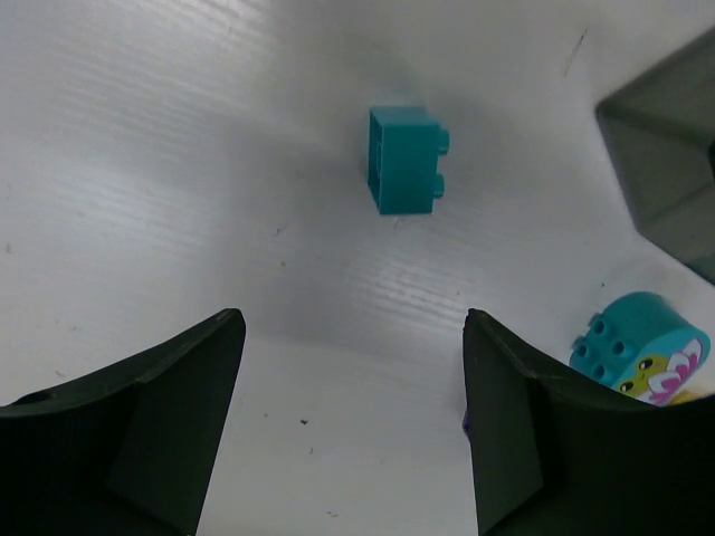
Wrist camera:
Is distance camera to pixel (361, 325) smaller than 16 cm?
no
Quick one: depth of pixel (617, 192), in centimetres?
I'd say 19.3 cm.
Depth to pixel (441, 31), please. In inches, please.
Approximately 6.0 in.
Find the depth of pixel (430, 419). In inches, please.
I'd say 10.0 in.
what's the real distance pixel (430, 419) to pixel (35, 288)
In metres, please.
About 0.209 m.
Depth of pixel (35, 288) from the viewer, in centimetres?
18.6 cm.
